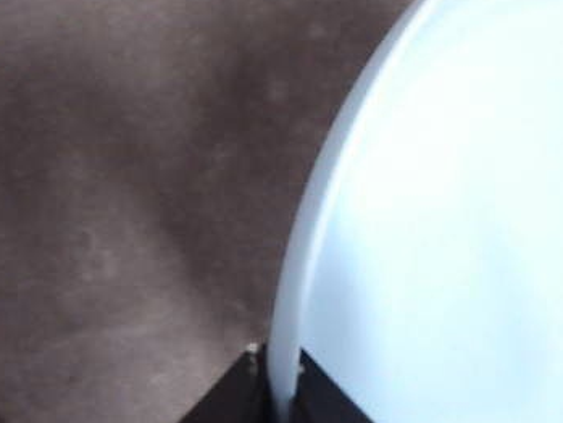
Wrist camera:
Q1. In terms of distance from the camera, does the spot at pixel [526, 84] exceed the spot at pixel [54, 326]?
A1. Nope

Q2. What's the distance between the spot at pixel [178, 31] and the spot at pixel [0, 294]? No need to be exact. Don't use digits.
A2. One hundred thirty-seven millimetres

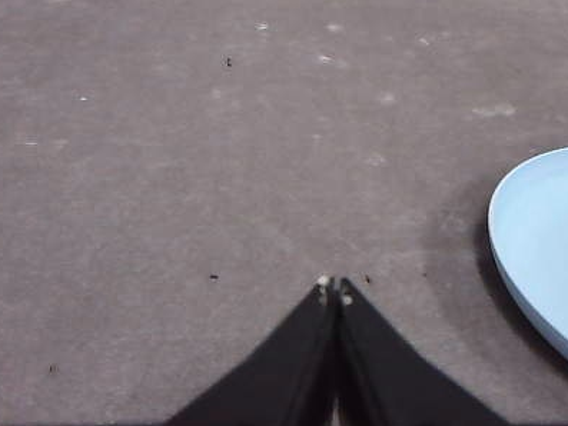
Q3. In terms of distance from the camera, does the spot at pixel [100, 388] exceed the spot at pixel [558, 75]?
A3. Nope

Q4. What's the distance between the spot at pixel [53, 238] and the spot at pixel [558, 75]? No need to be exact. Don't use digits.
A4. Four hundred one millimetres

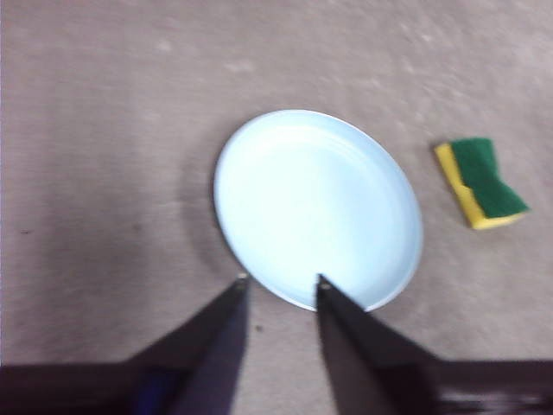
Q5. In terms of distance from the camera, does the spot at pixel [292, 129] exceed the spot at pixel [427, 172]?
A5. Nope

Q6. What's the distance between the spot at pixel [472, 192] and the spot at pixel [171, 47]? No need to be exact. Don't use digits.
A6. Three hundred fifty-four millimetres

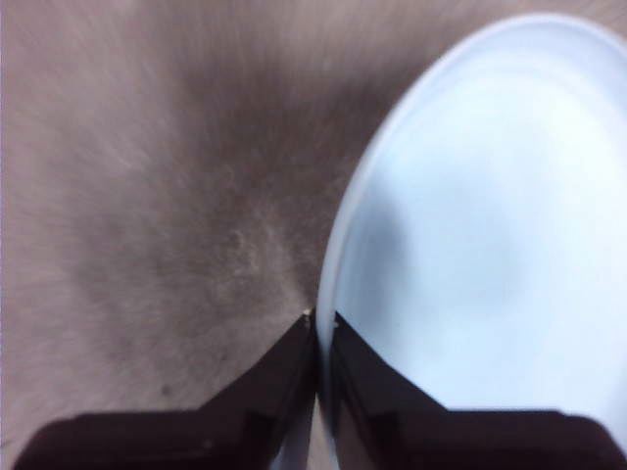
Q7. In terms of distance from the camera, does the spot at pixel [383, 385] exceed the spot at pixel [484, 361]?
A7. Nope

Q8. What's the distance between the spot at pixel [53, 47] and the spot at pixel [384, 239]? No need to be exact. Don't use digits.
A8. Two hundred ten millimetres

